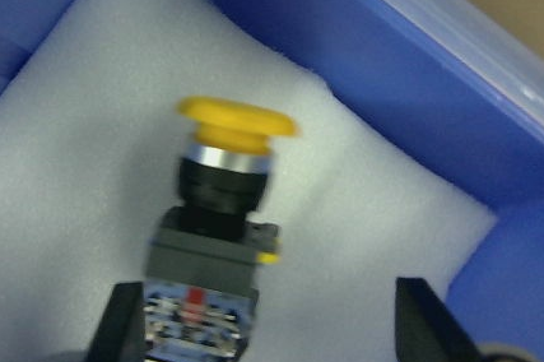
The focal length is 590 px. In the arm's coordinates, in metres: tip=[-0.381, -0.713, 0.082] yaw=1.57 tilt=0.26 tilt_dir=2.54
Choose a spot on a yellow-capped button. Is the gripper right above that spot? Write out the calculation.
Yellow-capped button: pixel (218, 196)
Going straight down, the gripper lands at: (258, 297)
Gap right in the picture ~ -0.011 m
Gap up in the picture ~ 0.029 m
Picture right, in the arm's axes = (cos(yaw), sin(yaw)) = (cos(1.57), sin(1.57)) = (0.001, 1.000)
Picture up, in the arm's axes = (-sin(yaw), cos(yaw)) = (-1.000, 0.001)
Move = gap right * picture right + gap up * picture up = -0.011 * (0.001, 1.000) + 0.029 * (-1.000, 0.001) = (-0.029, -0.011) m
Goal = tip + move = (-0.381, -0.713) + (-0.029, -0.011) = (-0.410, -0.724) m
Distance to move = sqrt((-0.029)**2 + (-0.011)**2) = 0.031 m
Lined up (within 0.02 m)? 0.031 >= 0.02, so no
